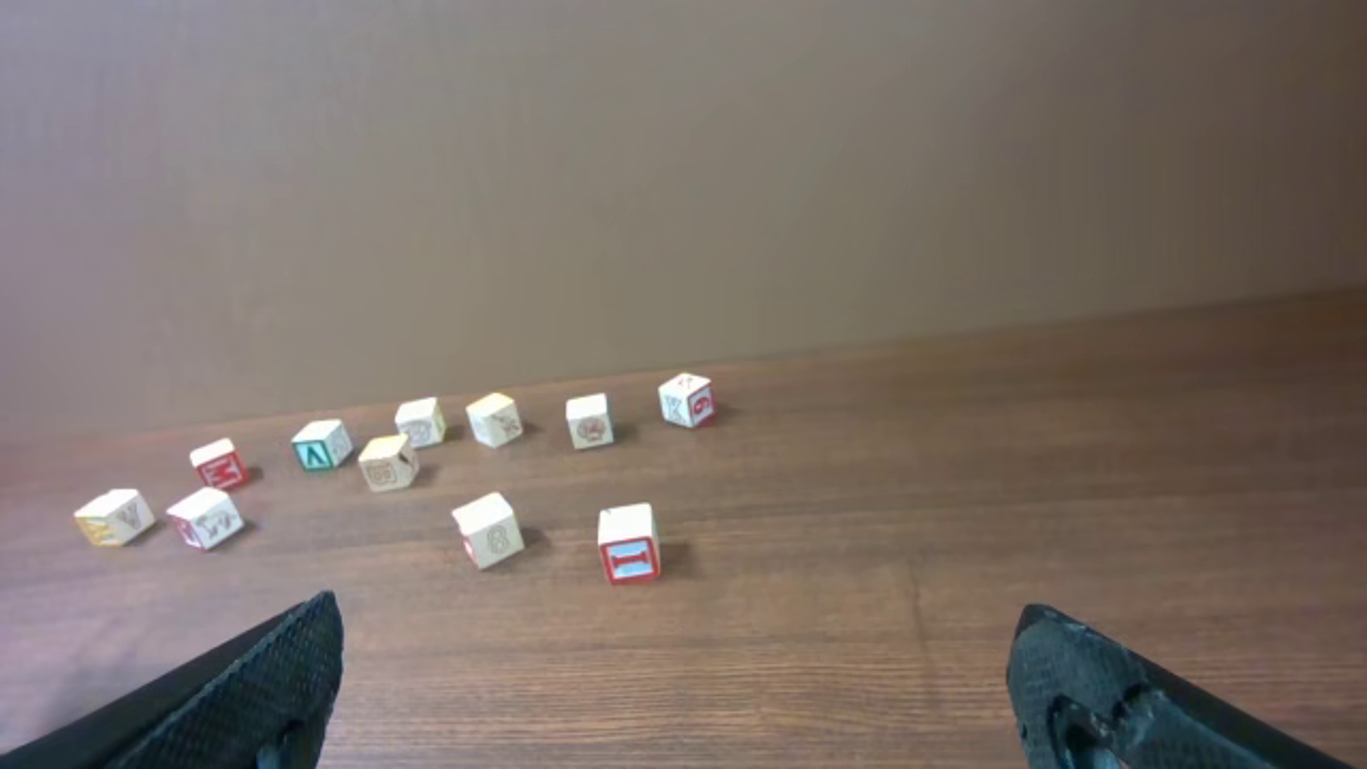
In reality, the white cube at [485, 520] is 1.2 inches wide.
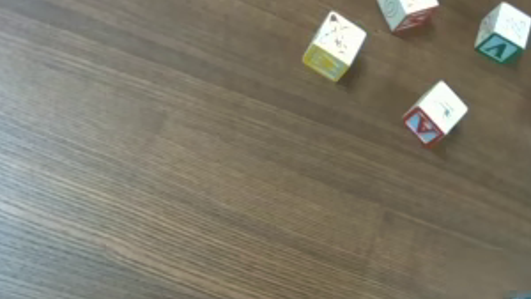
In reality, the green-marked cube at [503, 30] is 1.5 inches wide.
